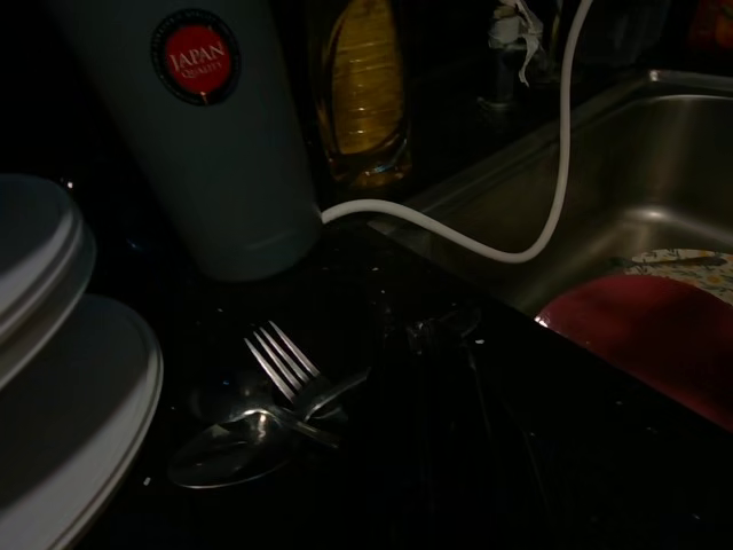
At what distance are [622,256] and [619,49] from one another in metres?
0.284

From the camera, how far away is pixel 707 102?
600 mm

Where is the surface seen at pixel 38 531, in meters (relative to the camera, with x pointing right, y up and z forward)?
(-0.156, -0.122, 0.220)

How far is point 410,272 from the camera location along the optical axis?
1.176ft

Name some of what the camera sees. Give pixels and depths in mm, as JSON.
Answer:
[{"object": "spoon", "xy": [228, 452], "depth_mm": 249}, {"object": "fork", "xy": [285, 362], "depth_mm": 288}]

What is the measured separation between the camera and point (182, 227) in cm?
33.9

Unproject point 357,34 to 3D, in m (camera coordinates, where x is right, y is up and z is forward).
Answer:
(-0.009, 0.205, 0.397)

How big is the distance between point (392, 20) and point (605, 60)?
0.395m

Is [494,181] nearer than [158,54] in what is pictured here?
No

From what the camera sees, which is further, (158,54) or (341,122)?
(341,122)

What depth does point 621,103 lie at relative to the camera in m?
0.611

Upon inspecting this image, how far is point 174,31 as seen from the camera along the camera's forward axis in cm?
24.4

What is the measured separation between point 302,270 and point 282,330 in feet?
0.221

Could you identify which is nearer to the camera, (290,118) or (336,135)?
(290,118)

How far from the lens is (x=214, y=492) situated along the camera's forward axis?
23.9 centimetres

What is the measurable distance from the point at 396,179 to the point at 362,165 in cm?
3.9

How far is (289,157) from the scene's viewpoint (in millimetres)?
333

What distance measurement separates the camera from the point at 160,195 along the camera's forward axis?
1.065 feet
